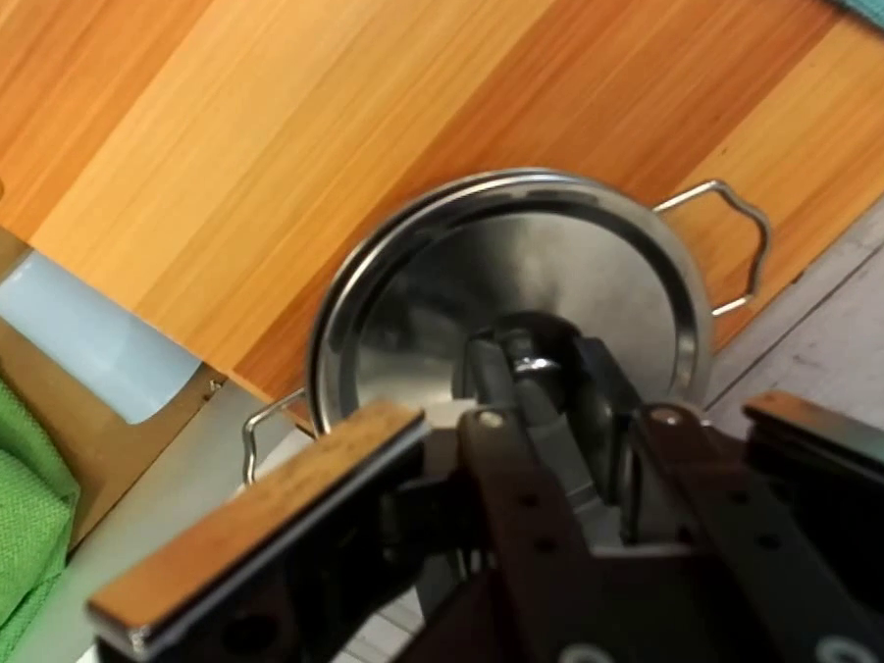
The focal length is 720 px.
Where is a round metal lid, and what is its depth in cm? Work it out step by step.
Pixel: (526, 239)
Endpoints: (322, 304), (699, 277)
Span in pixels = sqrt((699 - 322)^2 + (304 - 277)^2) = 378 px
Physical span ≈ 9.6 cm
Depth = focal length * physical span / span in pixels = 720 * 9.6 / 378 = 18.3 cm
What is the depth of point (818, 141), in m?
0.19
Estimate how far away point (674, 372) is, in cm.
19.2
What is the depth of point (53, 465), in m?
0.29
